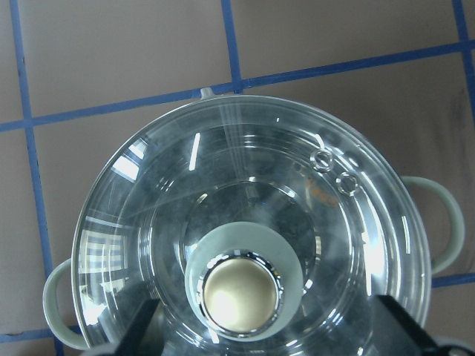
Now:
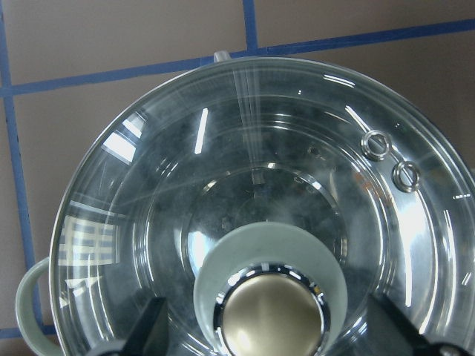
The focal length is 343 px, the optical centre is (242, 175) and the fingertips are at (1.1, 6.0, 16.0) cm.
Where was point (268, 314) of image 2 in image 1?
[235, 287]
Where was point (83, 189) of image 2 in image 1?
[96, 206]
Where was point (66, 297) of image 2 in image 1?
[86, 300]
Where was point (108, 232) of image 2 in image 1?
[117, 242]
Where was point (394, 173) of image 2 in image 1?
[336, 182]
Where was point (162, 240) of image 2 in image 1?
[163, 246]
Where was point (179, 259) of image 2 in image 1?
[178, 262]
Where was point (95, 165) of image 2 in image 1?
[105, 185]
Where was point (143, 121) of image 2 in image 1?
[146, 145]
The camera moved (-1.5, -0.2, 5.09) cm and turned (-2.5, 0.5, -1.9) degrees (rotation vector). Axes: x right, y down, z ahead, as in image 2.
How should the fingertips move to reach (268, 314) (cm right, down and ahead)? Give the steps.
Same point in image 1: (235, 287)
Lens distortion: small
With the camera's turn undone = (235, 287) rotated by (2.5, -0.5, 1.9) degrees = (229, 270)
Shift in y = 270 − 314 = -44 px
Pixels from centre = 270 − 175 = 95 px
Depth = (focal length × move down − pixels from centre × move ahead) ÷ shift = (343 × (-0.2) − 95 × 5.09) ÷ (-44) = (-68.6 − 483.55) ÷ (-44) = -552.15 ÷ (-44) = 12.5 cm
Right of the camera = (x − centre x) × depth ÷ focal length = (268 − 242) × 12.5 ÷ 343 = 0.9 cm
Down from the camera = (y − centre y) × depth ÷ focal length = (314 − 175) × 12.5 ÷ 343 = 5.1 cm
From the fingertips = (right, down, depth) − fingertips = (0.9, 5.1, 12.5) − (1.1, 6.0, 16.0) = (-0.2, -0.9, -3.5) cm
Between the fingers? maybe
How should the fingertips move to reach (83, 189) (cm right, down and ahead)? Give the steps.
Same point in image 1: (96, 206)
Lens distortion: small, but the shift is too small to rely on once the turn is undone
Depth ≈ 19.5 cm
Right of the camera = (x − centre x) × depth ÷ focal length = (83 − 242) × 19.5 ÷ 343 = -9.0 cm
Down from the camera = (y − centre y) × depth ÷ focal length = (189 − 175) × 19.5 ÷ 343 = 0.8 cm
From the fingertips = (right, down, depth) − fingertips = (-9.0, 0.8, 19.5) − (1.1, 6.0, 16.0) = (-10.1, -5.2, 3.5) cm
Between the fingers? no
